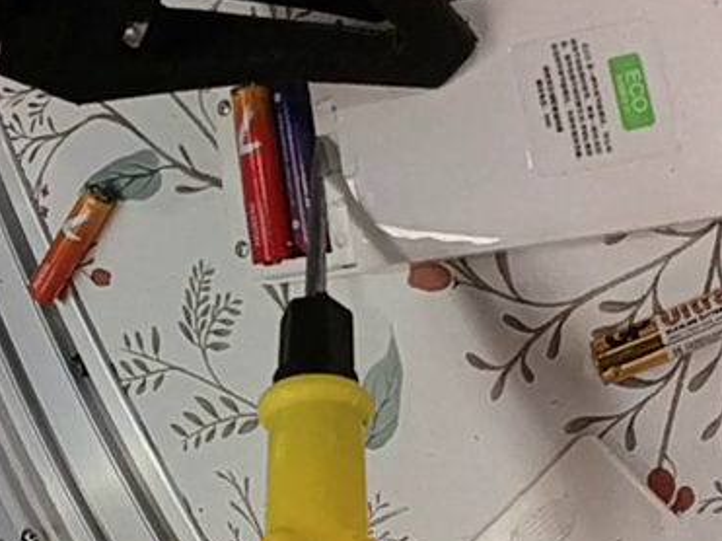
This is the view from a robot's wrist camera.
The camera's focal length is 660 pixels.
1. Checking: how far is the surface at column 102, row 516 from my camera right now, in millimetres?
204mm
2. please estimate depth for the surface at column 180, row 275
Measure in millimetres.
184mm
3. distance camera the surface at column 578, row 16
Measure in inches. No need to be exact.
5in
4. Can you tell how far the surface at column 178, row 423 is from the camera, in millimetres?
188mm
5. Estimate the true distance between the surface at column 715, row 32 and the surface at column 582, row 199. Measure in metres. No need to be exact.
0.04m
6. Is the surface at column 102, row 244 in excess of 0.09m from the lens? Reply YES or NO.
YES
